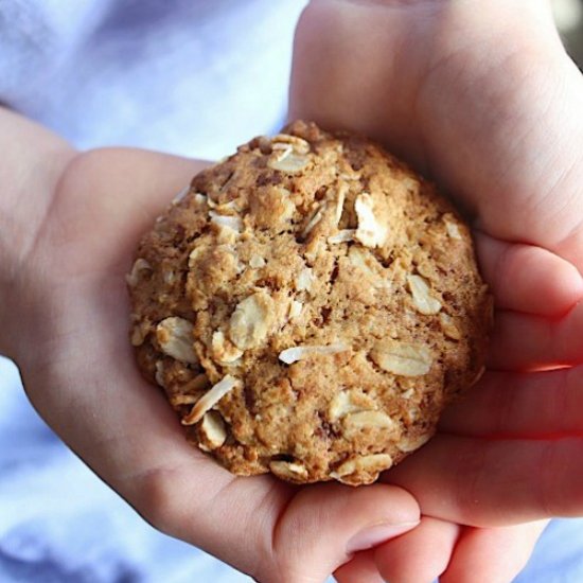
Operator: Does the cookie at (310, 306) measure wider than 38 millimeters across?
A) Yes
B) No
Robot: A
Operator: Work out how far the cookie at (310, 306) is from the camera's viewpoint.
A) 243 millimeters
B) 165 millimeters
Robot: A
